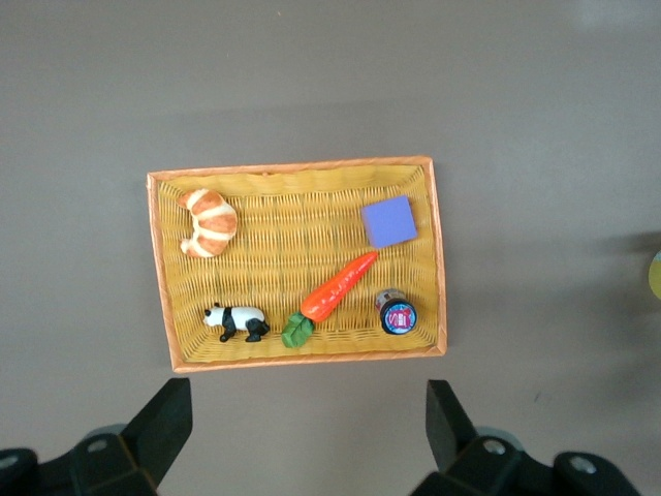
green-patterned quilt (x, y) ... not in view
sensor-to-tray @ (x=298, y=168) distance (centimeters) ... 55.2
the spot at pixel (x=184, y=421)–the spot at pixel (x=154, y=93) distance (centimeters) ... 58.0
